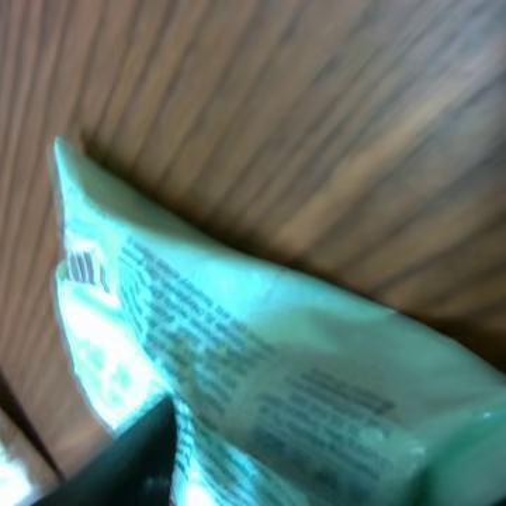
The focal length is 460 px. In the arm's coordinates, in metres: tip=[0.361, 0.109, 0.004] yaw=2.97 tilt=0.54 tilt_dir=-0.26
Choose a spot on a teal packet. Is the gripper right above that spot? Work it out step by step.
Teal packet: at (343, 409)
Going straight down, the gripper lands at: (287, 418)
Gap right in the image: about 0.014 m
Gap up in the image: about 0.012 m
Image right, in the arm's axes = (cos(yaw), sin(yaw)) = (cos(2.97), sin(2.97)) = (-0.985, 0.171)
Image up, in the arm's axes = (-sin(yaw), cos(yaw)) = (-0.171, -0.985)
Move = gap right * image right + gap up * image up = 0.014 * (-0.985, 0.171) + 0.012 * (-0.171, -0.985) = (-0.016, -0.009) m
New position = tip + move = (0.361, 0.109) + (-0.016, -0.009) = (0.345, 0.100) m
Distance to move = sqrt((-0.016)^2 + (-0.009)^2) = 0.018 m
Lined up (within 0.02 m)? 0.018 < 0.02, so yes
